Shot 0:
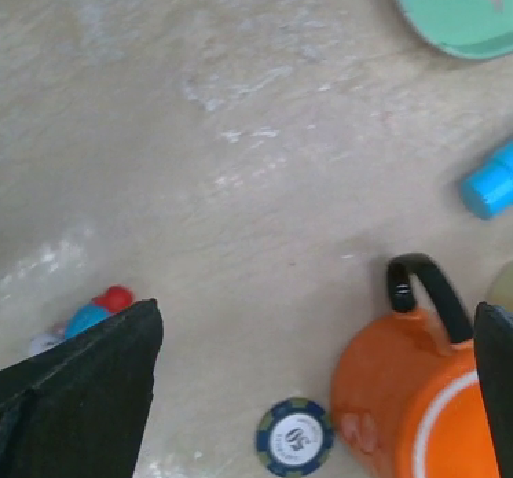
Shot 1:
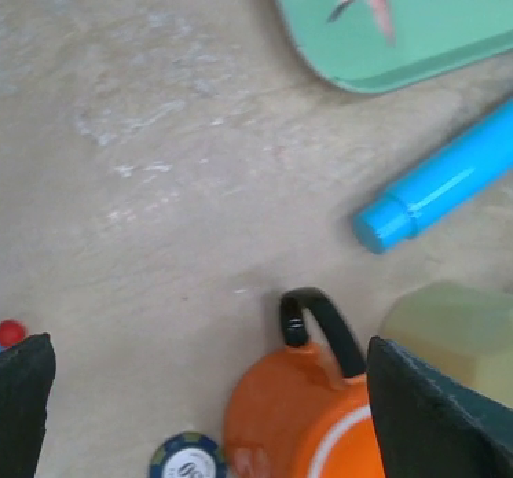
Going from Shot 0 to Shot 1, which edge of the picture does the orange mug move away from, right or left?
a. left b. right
b.
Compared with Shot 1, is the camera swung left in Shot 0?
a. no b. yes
b.
